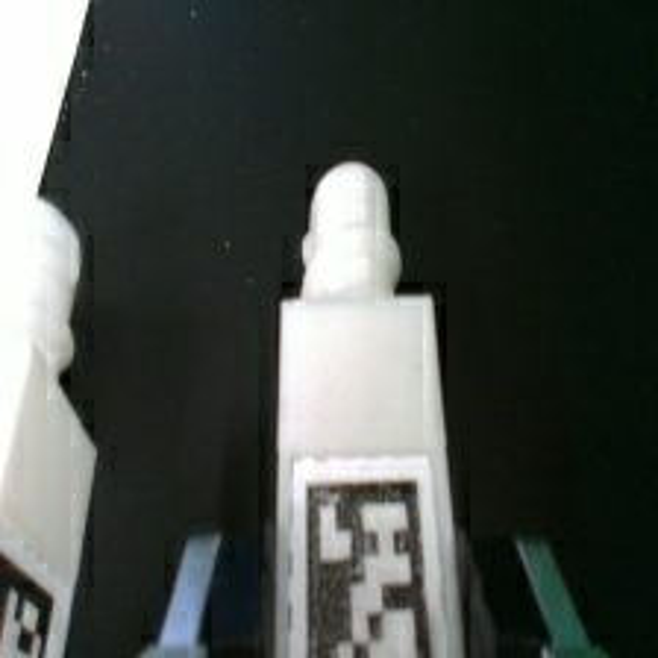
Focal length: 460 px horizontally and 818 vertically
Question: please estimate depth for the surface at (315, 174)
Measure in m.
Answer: 0.141 m.

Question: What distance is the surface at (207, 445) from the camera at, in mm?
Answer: 114 mm.

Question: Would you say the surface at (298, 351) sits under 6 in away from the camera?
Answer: Yes.

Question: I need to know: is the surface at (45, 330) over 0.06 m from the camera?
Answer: Yes.

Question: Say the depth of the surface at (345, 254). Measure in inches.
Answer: 3.6 in.

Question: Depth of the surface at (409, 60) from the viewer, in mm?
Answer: 157 mm.

